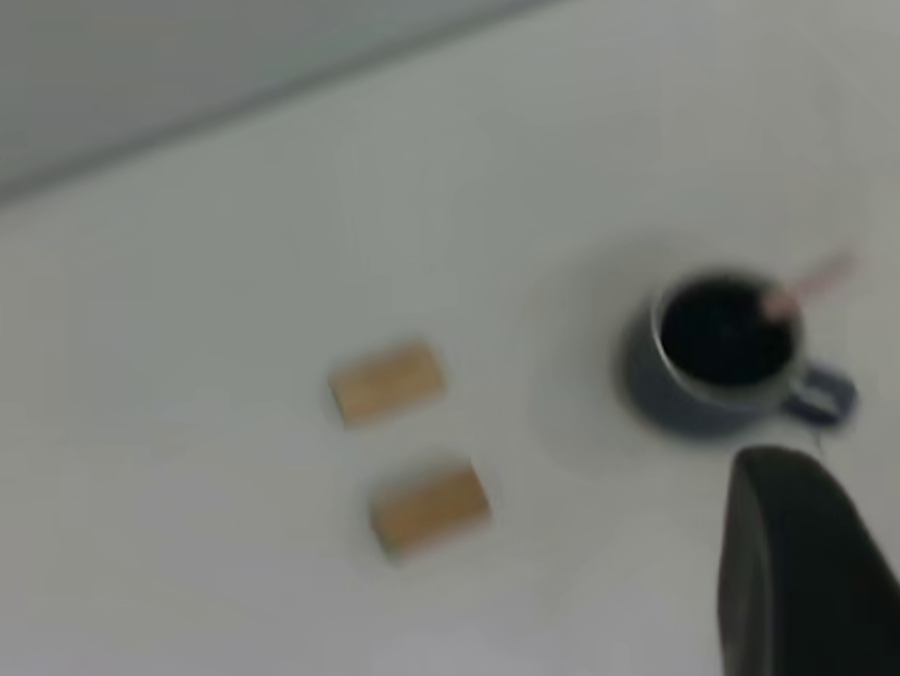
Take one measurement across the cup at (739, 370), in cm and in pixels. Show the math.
Actual size ≈ 8.6 cm
Opposite edges: (733, 270), (743, 426)
Apparent size = √((743 - 733)² + (426 - 270)²) = 156 px
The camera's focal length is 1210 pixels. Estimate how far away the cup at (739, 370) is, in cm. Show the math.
Depth = focal length · actual size / apparent size = 1210 · 8.6 / 156 = 66.7 cm
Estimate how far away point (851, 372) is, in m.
0.708
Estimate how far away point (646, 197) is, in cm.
75.1
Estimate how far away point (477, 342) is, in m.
0.718
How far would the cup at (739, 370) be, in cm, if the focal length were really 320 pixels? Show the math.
Depth = focal length · actual size / apparent size = 320 · 8.6 / 156 = 17.6 cm
